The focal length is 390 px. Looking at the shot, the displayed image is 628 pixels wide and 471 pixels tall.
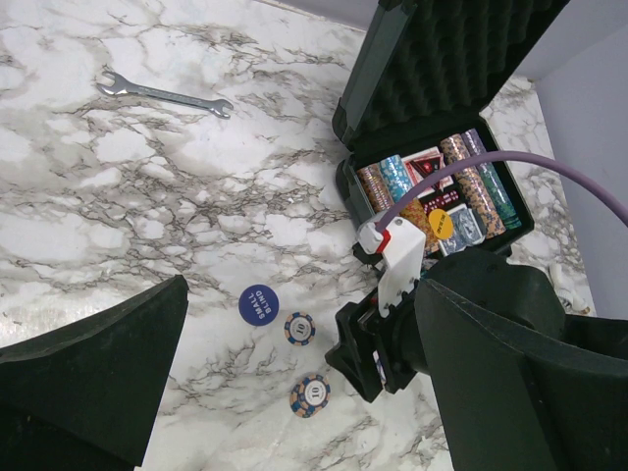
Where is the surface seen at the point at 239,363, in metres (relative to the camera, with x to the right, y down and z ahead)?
(-0.084, 0.135, 0.420)

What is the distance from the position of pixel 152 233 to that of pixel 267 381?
20.6cm

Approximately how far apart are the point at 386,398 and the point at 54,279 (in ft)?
1.314

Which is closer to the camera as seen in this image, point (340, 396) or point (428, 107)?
point (340, 396)

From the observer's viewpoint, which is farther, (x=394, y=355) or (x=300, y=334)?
(x=300, y=334)

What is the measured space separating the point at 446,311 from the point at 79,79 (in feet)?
1.528

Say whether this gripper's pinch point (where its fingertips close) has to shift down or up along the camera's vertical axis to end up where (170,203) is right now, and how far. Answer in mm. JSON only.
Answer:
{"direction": "up", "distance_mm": 60}

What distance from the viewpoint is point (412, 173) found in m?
0.578

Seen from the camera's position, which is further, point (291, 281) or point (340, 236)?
point (340, 236)

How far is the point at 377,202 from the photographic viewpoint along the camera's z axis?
0.513m

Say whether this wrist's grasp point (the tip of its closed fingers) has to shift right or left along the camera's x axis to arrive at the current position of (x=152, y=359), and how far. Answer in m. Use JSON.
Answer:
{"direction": "left", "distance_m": 0.045}

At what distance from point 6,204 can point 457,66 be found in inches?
21.49

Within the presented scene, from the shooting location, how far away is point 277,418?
1.394 feet

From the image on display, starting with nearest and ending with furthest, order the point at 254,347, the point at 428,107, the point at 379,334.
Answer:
1. the point at 379,334
2. the point at 254,347
3. the point at 428,107

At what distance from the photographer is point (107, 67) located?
432 mm

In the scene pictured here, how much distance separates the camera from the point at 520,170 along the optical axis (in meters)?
0.757

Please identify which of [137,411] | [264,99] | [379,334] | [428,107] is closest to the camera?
[137,411]

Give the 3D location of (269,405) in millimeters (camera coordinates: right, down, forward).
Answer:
(-52, 183, 424)

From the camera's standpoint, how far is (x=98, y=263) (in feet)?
1.249

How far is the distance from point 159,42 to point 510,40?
0.479m

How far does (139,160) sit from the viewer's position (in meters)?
0.424

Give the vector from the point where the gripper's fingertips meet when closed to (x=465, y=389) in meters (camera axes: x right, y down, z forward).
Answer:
(0.046, 0.021, -0.047)

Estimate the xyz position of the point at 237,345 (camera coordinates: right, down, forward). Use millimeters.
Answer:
(-87, 117, 425)

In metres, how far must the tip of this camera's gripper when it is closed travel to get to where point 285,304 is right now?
0.320

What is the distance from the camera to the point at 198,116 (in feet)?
1.539

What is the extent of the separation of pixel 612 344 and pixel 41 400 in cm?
28.5

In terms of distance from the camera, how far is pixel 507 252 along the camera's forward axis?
2.003 ft
